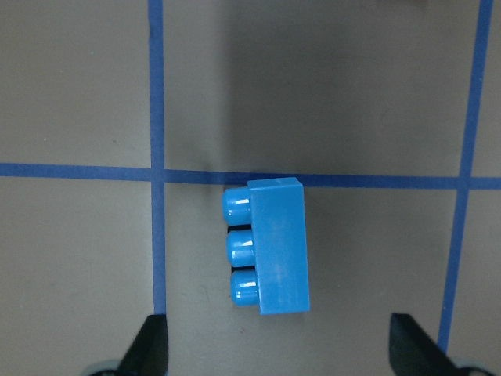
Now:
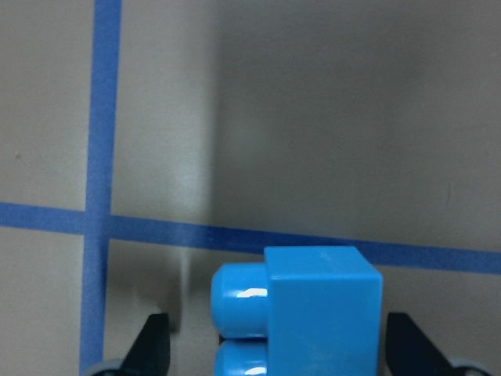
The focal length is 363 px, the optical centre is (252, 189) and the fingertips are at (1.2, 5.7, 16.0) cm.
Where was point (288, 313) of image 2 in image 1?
[259, 208]
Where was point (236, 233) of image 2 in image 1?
[234, 174]
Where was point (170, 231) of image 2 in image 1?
[198, 176]
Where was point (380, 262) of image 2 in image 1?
[310, 185]
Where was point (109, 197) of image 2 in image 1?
[163, 159]
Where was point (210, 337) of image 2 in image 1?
[223, 229]
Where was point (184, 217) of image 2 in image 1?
[205, 167]
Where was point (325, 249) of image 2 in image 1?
[279, 178]
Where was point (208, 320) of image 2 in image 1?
[222, 220]
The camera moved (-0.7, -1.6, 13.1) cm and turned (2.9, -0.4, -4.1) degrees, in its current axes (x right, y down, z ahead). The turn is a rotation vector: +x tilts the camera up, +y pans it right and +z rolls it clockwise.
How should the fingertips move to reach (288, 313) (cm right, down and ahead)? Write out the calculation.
Match in image 1: (259, 208)
Lens distortion: small
With the camera's turn undone = (259, 208) rotated by (-2.9, 0.4, 4.1) degrees = (260, 227)
Parallax in y = 227 - 313 = -86 px
Pixels from centre = 227 - 189 = 38 px
Depth = (focal length · move down - pixels from centre · move ahead) / parallax = (363 · (-1.6) - 38 · 13.1) / (-86) = (-580.8 - 497.8) / (-86) = -1078.6 / (-86) = 12.5 cm
Right of the camera = (x - centre x) · depth / focal length = (288 - 252) · 12.5 / 363 = 1.2 cm
Down from the camera = (y - centre y) · depth / focal length = (313 - 189) · 12.5 / 363 = 4.3 cm
Offset = (right, down, depth) - fingertips = (1.2, 4.3, 12.5) - (1.2, 5.7, 16.0) = (0.0, -1.4, -3.5) cm
Between the fingers? no
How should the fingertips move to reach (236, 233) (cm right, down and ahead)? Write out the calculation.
Match in image 1: (234, 174)
Lens distortion: small
With the camera's turn undone = (234, 174) rotated by (-2.9, 0.4, 4.1) degrees = (237, 191)
Parallax in y = 191 - 233 = -42 px
Pixels from centre = 191 - 189 = 2 px
Depth = (focal length · move down - pixels from centre · move ahead) / parallax = (363 · (-1.6) - 2 · 13.1) / (-42) = (-580.8 - 26.2) / (-42) = -607 / (-42) = 14.5 cm
Right of the camera = (x - centre x) · depth / focal length = (236 - 252) · 14.5 / 363 = -0.6 cm
Down from the camera = (y - centre y) · depth / focal length = (233 - 189) · 14.5 / 363 = 1.8 cm
Offset = (right, down, depth) - fingertips = (-0.6, 1.8, 14.5) - (1.2, 5.7, 16.0) = (-1.8, -3.9, -1.5) cm
Between the fingers? no
